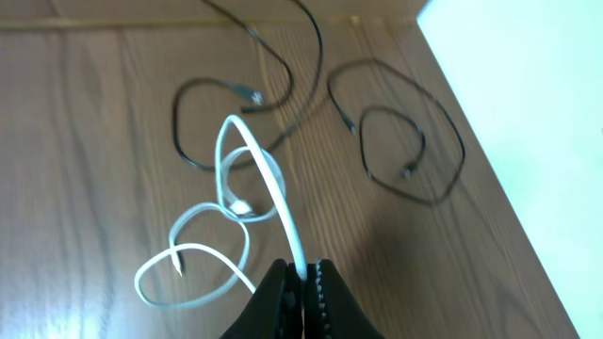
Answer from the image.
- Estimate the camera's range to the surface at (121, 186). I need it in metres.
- About 0.360m.
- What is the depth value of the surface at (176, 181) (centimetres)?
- About 38.0cm.
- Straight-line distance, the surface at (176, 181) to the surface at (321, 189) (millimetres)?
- About 190mm.
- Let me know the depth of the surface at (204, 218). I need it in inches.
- About 14.7in.
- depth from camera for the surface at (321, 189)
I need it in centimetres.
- About 42.9cm.
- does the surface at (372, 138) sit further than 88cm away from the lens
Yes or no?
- No.
